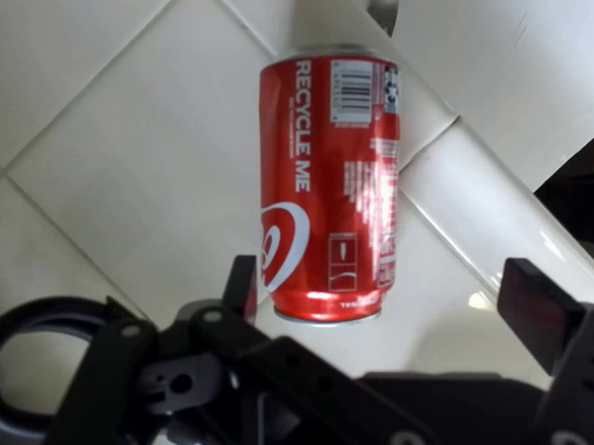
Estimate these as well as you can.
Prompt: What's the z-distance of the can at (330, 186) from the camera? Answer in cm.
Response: 19.2

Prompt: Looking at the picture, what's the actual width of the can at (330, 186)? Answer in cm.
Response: 6.2

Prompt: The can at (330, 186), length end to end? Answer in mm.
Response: 114

